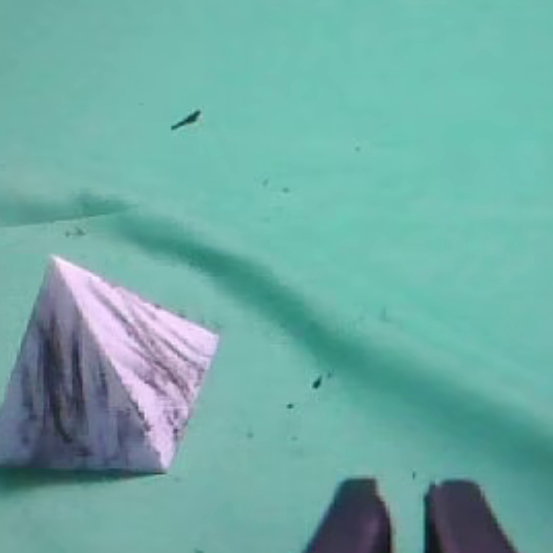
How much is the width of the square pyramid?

roughly 0.053 meters

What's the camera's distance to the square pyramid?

roughly 0.299 meters

